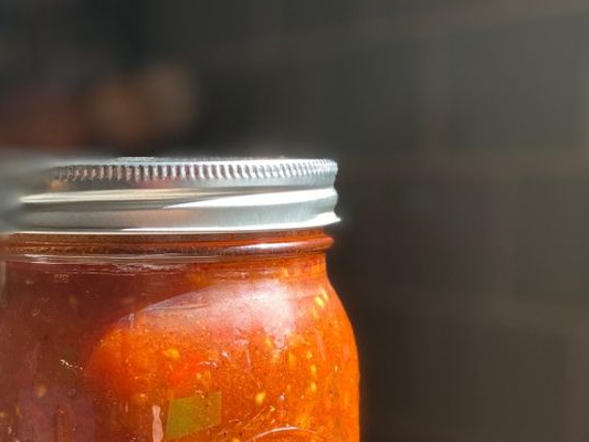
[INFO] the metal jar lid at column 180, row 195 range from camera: 480 mm
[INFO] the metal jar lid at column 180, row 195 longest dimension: 81 mm
